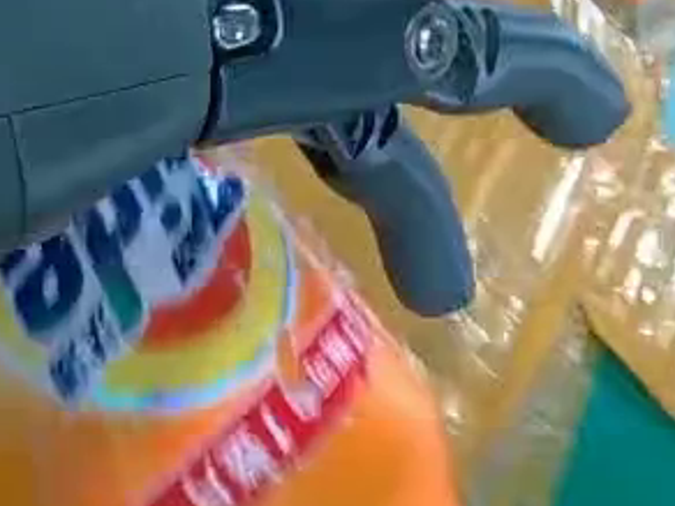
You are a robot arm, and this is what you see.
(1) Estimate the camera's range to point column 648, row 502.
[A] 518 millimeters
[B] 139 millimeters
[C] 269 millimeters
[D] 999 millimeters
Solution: [C] 269 millimeters
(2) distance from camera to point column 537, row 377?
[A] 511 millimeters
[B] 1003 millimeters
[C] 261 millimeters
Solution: [C] 261 millimeters
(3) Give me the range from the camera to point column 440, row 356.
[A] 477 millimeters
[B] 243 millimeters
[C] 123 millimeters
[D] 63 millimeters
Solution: [B] 243 millimeters
